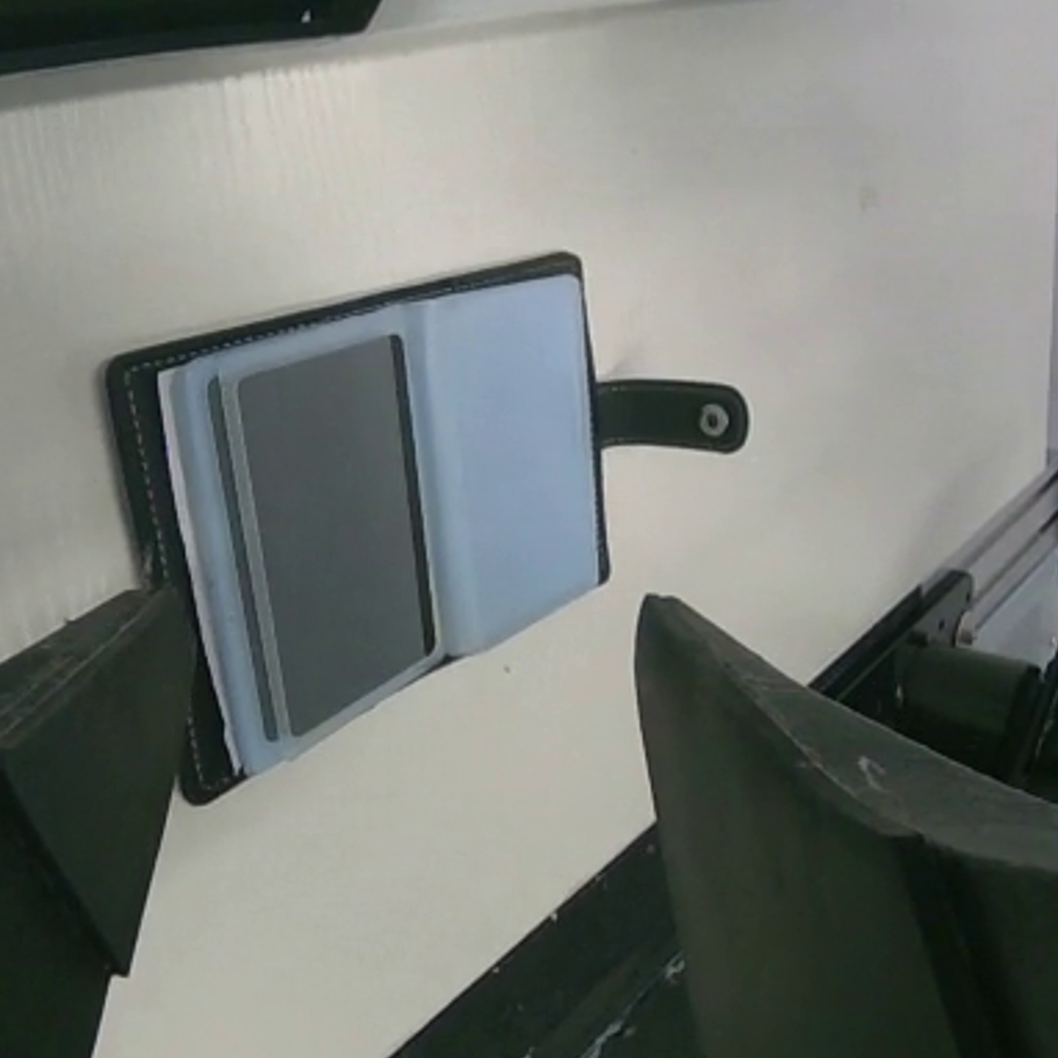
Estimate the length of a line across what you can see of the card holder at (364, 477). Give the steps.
Actual size ~ 10.0 cm
Edge pixels: (393, 293), (477, 651)
Apparent size = sqrt((477 - 393)**2 + (651 - 293)**2) = 368 px
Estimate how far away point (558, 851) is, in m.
0.360
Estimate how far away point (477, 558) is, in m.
0.297
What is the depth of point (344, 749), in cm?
28.3
